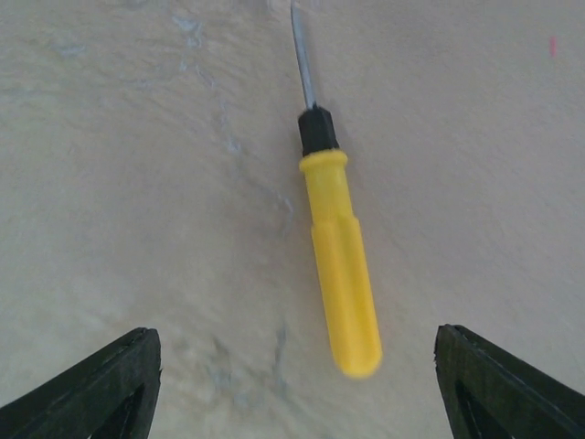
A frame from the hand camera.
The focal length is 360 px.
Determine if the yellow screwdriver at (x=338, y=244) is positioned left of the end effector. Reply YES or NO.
NO
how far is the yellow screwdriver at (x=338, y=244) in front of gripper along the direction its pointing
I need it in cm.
around 3.7 centimeters
